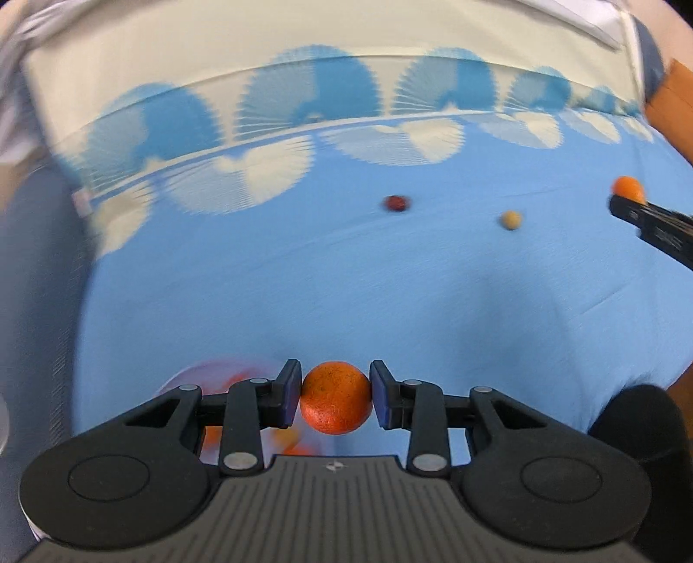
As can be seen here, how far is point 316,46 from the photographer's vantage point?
0.438m

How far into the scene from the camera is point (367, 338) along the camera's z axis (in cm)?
33.7

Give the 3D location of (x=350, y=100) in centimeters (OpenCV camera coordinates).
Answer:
(2.4, -35.2, 52.6)

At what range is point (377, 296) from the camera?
0.365 metres

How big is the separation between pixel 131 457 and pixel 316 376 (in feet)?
0.296

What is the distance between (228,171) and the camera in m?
0.517

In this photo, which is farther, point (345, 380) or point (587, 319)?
point (587, 319)

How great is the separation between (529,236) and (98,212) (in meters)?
0.723

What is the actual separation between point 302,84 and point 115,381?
0.544 meters

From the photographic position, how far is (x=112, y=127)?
1.308 feet

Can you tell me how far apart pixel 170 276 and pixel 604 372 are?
0.579 m

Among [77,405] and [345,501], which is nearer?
[345,501]

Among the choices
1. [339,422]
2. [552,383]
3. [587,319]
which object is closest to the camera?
[339,422]

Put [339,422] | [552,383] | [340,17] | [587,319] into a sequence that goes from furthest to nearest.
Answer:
[340,17]
[587,319]
[552,383]
[339,422]

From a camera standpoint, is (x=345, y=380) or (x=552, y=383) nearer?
(x=345, y=380)

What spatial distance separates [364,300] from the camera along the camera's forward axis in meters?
0.363

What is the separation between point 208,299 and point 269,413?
0.318 metres

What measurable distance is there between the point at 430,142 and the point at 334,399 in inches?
21.22

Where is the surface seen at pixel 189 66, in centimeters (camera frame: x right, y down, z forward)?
(-24.4, -36.5, 39.4)

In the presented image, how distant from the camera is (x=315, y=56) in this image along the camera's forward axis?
17.76 inches

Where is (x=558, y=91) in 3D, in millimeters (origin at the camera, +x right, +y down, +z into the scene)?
(591, -530, 586)

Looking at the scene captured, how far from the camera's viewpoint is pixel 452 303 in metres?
0.351

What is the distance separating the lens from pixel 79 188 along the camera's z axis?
1.383ft
